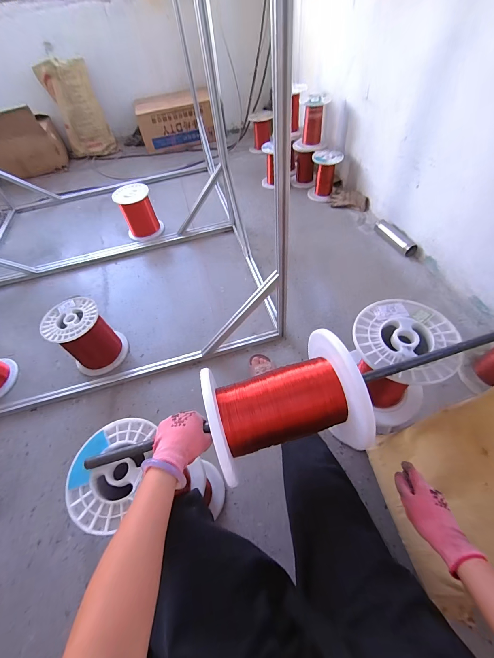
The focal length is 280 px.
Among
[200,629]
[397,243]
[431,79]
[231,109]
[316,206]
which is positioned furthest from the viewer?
[231,109]

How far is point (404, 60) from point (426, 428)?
1.380 meters

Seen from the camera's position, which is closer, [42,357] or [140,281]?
[42,357]

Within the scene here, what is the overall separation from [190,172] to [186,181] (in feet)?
0.323

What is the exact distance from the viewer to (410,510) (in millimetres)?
439

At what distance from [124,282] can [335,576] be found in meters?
1.386

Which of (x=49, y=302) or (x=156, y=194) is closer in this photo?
(x=49, y=302)

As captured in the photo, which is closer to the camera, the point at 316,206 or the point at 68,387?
the point at 68,387

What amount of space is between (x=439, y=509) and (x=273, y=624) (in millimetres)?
298

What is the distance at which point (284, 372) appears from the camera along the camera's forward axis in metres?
0.477

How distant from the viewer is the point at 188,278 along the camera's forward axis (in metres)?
1.367

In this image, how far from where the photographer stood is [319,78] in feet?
5.248

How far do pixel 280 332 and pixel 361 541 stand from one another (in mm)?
708

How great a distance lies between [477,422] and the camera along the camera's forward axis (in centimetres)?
52.6

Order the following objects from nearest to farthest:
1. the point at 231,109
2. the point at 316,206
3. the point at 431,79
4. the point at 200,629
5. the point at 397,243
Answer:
1. the point at 200,629
2. the point at 431,79
3. the point at 397,243
4. the point at 316,206
5. the point at 231,109

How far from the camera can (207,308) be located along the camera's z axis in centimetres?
122.9

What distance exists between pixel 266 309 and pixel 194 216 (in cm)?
72.4

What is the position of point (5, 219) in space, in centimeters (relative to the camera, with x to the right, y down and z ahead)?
(-158.8, -71.9, 182.4)

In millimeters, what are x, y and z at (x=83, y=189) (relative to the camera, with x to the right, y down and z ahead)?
(-1152, -978, 1947)

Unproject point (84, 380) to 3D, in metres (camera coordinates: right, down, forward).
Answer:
(-0.624, 0.197, 1.063)

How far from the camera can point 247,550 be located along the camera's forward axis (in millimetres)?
516

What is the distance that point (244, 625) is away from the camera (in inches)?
15.41

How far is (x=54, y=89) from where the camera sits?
6.566ft
